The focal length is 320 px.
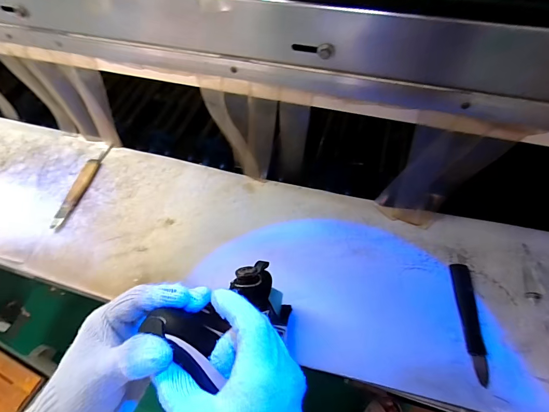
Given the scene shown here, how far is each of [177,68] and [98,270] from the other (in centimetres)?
35.9

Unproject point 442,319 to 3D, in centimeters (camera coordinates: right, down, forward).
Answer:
(25.4, 17.2, 49.1)

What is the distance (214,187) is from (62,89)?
1.133 feet

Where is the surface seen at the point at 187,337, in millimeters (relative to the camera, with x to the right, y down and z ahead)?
(-76, 114, 282)

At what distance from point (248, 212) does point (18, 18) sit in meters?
0.478

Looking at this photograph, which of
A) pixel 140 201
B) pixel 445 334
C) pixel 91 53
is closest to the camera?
pixel 445 334

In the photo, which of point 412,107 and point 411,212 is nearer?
point 412,107

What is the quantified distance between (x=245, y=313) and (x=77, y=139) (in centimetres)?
68.0

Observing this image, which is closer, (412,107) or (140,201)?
(412,107)

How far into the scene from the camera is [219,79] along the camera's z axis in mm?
482

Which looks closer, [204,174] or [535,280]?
[535,280]

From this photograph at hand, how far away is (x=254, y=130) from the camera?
0.556 metres

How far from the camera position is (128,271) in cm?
55.2

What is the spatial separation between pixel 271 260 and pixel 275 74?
0.931ft

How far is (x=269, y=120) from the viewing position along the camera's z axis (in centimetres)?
52.6

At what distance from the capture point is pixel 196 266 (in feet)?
1.788

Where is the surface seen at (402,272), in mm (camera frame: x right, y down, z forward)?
(209, 109, 531)

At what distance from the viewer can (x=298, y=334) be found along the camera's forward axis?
0.480m

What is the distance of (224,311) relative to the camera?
26.8cm

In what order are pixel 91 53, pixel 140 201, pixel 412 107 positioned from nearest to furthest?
pixel 412 107, pixel 91 53, pixel 140 201

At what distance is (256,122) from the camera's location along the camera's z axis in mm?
537

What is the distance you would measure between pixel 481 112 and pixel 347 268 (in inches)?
11.51

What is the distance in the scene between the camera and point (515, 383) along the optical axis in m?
0.429
